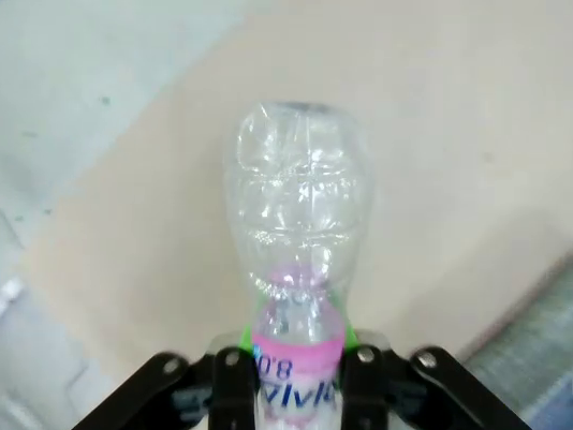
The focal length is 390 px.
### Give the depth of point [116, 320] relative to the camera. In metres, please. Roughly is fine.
It's about 0.26 m away.

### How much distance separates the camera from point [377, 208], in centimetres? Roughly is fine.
Maybe 25 cm.

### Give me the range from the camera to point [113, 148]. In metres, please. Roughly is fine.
Roughly 0.24 m from the viewpoint.

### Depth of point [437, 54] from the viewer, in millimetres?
Point [437, 54] sits about 230 mm away.

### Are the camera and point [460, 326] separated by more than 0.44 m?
No.

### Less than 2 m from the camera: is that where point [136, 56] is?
Yes.

